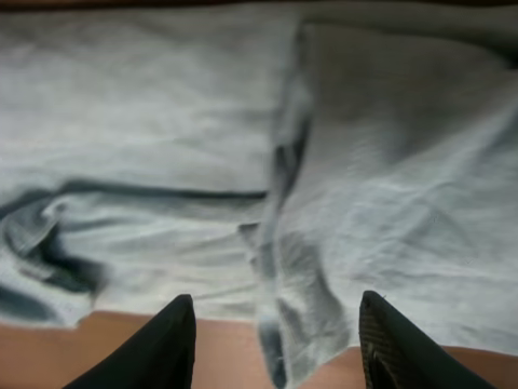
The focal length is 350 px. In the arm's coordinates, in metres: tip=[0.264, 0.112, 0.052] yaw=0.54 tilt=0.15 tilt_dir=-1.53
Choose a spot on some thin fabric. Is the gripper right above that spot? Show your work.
Thin fabric: pixel (270, 158)
Spot straight below the gripper: (285, 212)
Error right in the picture: about -0.007 m
Error up in the picture: about 0.016 m
Picture right, in the arm's axes = (cos(yaw), sin(yaw)) = (cos(0.54), sin(0.54)) = (0.858, 0.514)
Picture up, in the arm's axes = (-sin(yaw), cos(yaw)) = (-0.514, 0.858)
Move = error right * picture right + error up * picture up = -0.007 * (0.858, 0.514) + 0.016 * (-0.514, 0.858) = (-0.014, 0.010) m
New position = tip + move = (0.264, 0.112) + (-0.014, 0.010) = (0.250, 0.122) m
Length of the move = sqrt((-0.014)^2 + 0.010^2) = 0.017 m
Lined up (within 0.02 m)? 0.017 < 0.02, so yes
